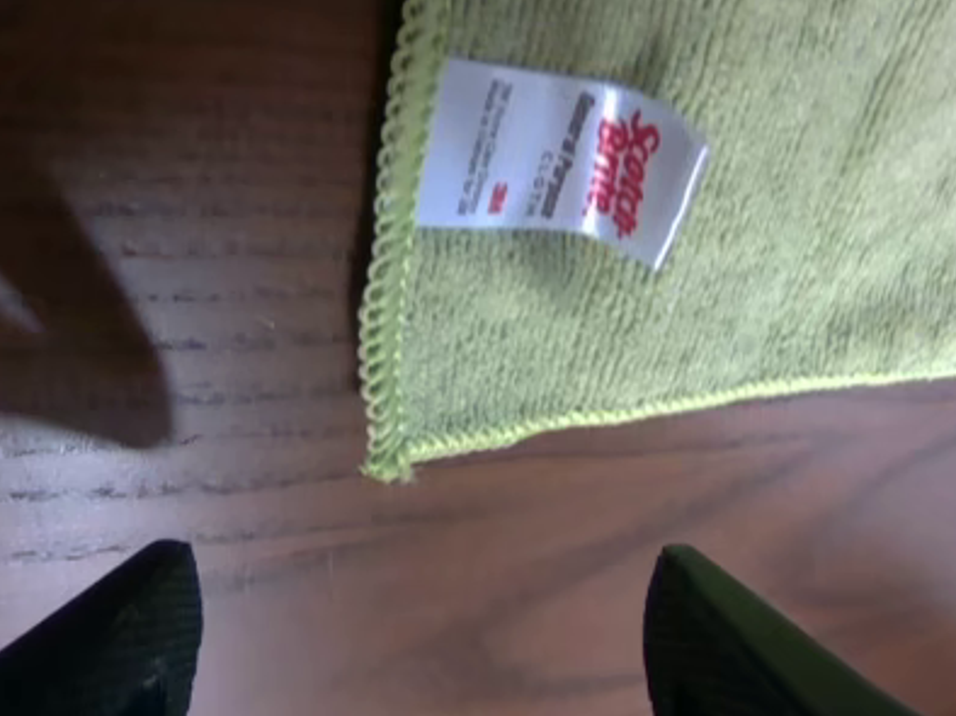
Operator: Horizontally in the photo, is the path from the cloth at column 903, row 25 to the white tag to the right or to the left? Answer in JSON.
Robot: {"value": "left"}
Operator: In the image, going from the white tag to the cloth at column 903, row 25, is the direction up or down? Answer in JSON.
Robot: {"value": "up"}
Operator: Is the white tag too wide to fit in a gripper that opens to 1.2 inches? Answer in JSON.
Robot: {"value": false}
